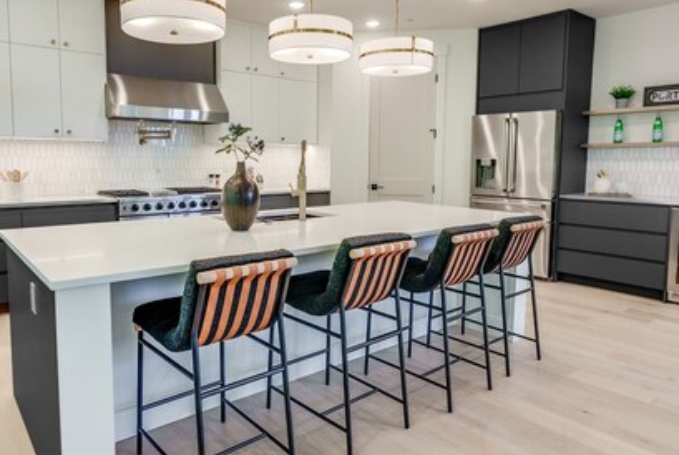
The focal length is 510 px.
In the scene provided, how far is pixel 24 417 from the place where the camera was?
223 centimetres

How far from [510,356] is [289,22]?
2454mm

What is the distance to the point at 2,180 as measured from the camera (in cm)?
386

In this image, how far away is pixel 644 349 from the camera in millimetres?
3624

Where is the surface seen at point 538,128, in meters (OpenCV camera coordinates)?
(1.95, -0.99, 5.24)

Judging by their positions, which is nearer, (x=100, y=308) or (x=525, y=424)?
(x=100, y=308)

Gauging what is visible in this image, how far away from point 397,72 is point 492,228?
1.20 metres

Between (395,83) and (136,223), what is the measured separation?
3958 mm

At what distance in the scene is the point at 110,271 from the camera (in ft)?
5.16

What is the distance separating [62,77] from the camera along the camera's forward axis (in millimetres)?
3995

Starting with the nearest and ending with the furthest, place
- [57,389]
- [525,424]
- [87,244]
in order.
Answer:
[57,389] < [87,244] < [525,424]

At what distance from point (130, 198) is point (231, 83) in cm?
171

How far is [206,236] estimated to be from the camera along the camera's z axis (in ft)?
7.64

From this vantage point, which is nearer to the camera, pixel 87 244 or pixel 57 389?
pixel 57 389

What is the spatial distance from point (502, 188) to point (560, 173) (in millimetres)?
562

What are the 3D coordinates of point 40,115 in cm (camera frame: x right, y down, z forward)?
(-250, -94, 391)

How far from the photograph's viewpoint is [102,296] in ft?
5.26

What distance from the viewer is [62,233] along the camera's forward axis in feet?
7.44

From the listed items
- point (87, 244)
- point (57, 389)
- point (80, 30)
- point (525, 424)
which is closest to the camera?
point (57, 389)

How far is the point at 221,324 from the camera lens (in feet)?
5.63

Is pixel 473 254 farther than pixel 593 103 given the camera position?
No

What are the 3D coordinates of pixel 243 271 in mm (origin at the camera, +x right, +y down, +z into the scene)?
(-323, 143, 1650)

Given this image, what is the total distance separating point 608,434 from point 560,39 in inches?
154
